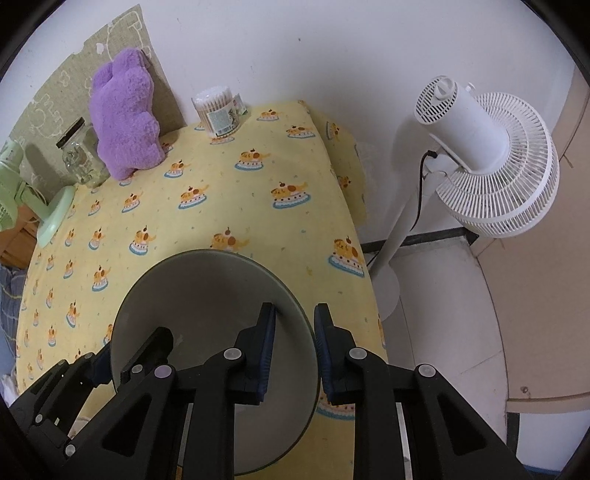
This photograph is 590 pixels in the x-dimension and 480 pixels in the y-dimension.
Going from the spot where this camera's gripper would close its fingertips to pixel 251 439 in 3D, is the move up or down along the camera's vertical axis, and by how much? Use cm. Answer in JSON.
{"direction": "down", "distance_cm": 6.8}

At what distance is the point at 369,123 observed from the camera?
395 millimetres

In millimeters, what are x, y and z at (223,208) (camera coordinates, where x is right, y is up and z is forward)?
(-74, 47, 228)

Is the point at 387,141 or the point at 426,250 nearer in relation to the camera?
the point at 387,141

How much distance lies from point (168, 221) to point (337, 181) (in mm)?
197

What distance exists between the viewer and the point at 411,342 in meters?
0.775

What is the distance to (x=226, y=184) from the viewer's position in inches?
9.61

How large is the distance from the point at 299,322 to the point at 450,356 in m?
0.979

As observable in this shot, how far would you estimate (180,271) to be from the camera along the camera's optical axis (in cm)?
12.8

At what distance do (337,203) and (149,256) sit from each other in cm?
20.9

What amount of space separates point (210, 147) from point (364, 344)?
1.013 feet

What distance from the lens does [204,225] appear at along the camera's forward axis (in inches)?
8.69

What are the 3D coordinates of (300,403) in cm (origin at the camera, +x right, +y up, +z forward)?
(0.3, -7.1, 9.1)

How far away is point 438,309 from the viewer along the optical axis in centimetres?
81.1

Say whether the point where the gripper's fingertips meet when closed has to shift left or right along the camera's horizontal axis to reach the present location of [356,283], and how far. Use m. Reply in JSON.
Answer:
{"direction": "right", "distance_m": 0.051}

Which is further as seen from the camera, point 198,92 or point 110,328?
point 198,92

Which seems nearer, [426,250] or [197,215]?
[197,215]

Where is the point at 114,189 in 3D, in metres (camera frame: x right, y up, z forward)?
(-0.306, 0.108, 0.288)

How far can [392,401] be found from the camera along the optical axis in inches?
2.09

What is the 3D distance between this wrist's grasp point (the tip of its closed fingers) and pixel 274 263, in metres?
0.071

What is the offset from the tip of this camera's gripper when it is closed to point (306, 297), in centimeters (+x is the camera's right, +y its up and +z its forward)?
(0.9, 0.2, 4.7)

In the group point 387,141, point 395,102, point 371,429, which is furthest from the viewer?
point 387,141

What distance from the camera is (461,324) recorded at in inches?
29.91

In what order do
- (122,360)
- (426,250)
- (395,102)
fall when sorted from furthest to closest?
1. (426,250)
2. (395,102)
3. (122,360)

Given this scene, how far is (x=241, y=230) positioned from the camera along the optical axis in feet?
0.696

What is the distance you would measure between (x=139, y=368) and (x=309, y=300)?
130 millimetres

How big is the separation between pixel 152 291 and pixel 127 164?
27.5 centimetres
